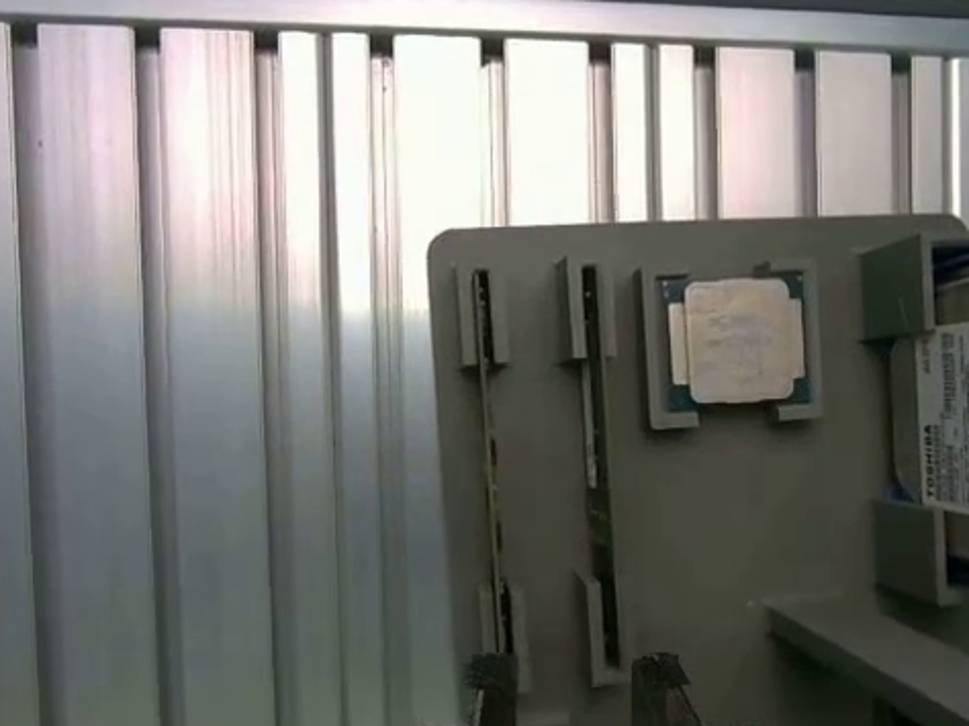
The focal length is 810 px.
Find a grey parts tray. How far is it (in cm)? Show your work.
Location: (728, 510)
Edges: (447, 497), (886, 483)
Apparent span = sqrt((886 - 447)^2 + (497 - 483)^2) = 439 px
True span: about 16.5 cm
Depth = focal length * true span / apparent span = 810 * 16.5 / 439 = 30.4 cm
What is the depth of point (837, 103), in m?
0.308
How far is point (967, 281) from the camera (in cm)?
25.4
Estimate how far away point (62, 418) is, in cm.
27.5
